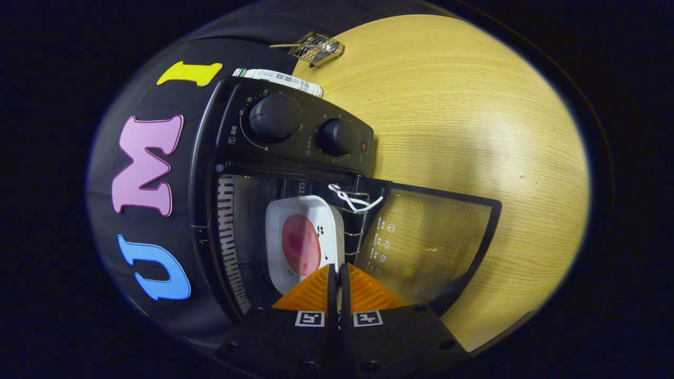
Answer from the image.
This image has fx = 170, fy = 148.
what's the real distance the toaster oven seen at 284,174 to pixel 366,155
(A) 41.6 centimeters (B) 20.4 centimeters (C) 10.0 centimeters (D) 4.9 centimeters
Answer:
C
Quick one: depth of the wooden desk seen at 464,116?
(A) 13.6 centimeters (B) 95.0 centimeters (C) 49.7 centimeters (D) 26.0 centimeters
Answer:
A
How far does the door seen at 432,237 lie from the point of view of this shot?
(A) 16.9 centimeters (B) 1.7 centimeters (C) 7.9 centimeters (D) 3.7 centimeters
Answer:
A
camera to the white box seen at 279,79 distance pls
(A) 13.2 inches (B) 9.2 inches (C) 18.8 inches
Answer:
B
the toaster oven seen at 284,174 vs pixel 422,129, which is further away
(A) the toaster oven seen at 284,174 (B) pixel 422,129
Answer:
B
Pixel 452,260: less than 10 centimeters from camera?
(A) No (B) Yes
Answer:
A
